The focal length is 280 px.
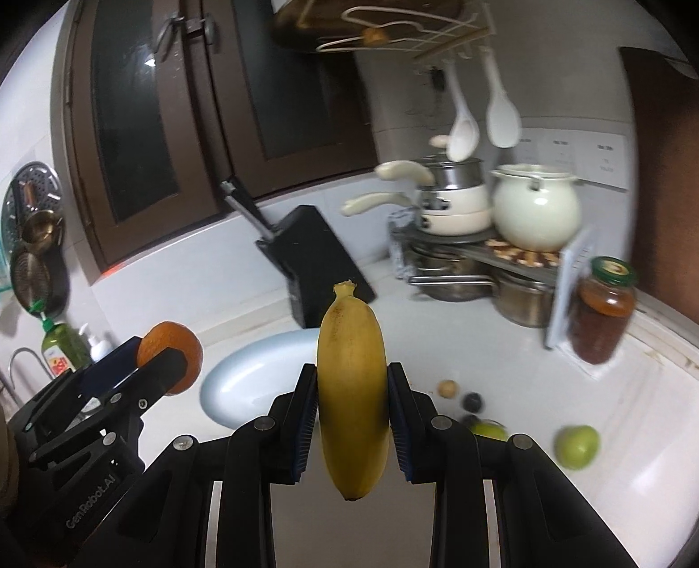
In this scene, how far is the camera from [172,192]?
47.5 centimetres

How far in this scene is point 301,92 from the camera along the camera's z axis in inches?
21.20

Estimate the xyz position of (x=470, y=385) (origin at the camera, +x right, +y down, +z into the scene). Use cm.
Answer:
(16.6, 13.6, 33.2)

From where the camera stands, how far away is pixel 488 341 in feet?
1.313

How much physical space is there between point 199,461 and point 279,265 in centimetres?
44.3

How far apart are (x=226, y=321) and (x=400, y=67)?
28.54 inches

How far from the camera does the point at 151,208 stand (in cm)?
46.9

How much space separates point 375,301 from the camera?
0.588m

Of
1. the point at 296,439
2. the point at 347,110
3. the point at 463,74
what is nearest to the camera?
the point at 296,439

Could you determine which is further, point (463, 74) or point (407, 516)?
point (463, 74)

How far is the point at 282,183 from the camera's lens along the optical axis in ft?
1.958

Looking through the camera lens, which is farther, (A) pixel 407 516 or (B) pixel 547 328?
(B) pixel 547 328

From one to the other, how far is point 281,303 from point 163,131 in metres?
0.480

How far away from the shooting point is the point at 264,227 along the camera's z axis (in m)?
0.443

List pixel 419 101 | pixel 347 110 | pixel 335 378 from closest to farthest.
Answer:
pixel 335 378
pixel 419 101
pixel 347 110

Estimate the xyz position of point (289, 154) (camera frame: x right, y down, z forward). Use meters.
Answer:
(-0.139, -0.301, 0.582)

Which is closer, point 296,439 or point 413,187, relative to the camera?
point 296,439

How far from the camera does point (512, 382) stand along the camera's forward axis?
31.4 cm

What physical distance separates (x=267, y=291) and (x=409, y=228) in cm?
33.9

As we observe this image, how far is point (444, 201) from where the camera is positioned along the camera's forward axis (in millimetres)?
458

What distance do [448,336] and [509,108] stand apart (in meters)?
0.400

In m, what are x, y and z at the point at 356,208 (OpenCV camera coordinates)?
(0.012, -0.125, 0.449)

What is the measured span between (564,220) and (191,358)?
0.461 meters
